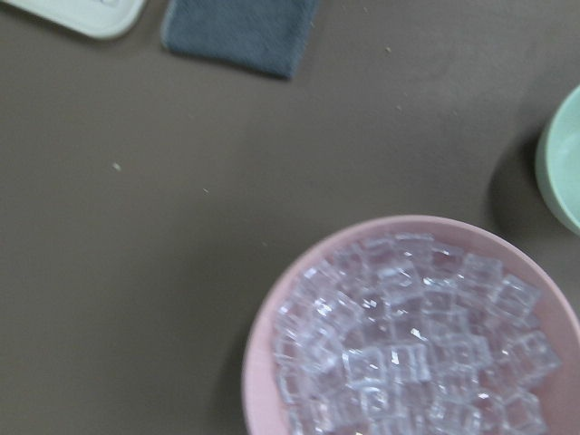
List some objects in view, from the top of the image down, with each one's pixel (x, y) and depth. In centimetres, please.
- dark grey cloth: [267, 36]; 35.8 cm
- clear plastic cube: [416, 247]; 28.0 cm
- clear plastic cube: [488, 271]; 27.0 cm
- clear plastic cube: [398, 279]; 28.5 cm
- clear plastic cube: [435, 297]; 28.4 cm
- clear plastic cube: [515, 299]; 26.5 cm
- clear plastic cube: [326, 339]; 29.7 cm
- clear plastic cube: [286, 349]; 29.4 cm
- clear plastic cube: [406, 363]; 29.0 cm
- clear plastic cube: [366, 366]; 29.2 cm
- clear plastic cube: [291, 381]; 29.8 cm
- clear plastic cube: [460, 383]; 28.5 cm
- clear plastic cube: [379, 401]; 29.0 cm
- pink bowl: [265, 411]; 27.6 cm
- clear plastic cube: [523, 411]; 27.1 cm
- clear plastic cube: [448, 417]; 28.5 cm

